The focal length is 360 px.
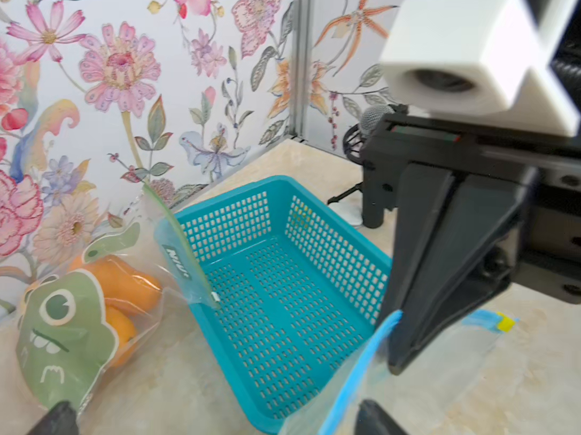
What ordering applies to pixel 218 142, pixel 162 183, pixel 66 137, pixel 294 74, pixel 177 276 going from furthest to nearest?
1. pixel 294 74
2. pixel 218 142
3. pixel 162 183
4. pixel 66 137
5. pixel 177 276

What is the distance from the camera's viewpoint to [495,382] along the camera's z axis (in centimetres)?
51.0

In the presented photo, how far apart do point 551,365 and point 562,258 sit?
0.44 meters

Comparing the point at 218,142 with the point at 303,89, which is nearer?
the point at 218,142

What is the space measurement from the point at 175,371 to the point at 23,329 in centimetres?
20.2

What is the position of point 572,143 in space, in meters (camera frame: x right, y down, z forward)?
(0.103, -0.026, 0.161)

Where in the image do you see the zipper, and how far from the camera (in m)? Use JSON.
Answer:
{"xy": [354, 378], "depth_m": 0.135}

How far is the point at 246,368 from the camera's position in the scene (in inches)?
18.82

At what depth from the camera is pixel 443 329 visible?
167 millimetres

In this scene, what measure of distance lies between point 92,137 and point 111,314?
0.30 meters

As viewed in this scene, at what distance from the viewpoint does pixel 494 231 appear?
0.497ft

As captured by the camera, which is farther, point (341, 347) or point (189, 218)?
point (189, 218)

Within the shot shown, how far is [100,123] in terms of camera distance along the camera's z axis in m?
0.56

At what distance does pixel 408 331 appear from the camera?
0.15m

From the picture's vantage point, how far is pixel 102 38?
515 mm

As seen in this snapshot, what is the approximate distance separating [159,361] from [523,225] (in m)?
0.46

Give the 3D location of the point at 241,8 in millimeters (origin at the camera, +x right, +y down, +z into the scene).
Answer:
(-106, -404, 737)

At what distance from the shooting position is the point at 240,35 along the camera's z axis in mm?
759
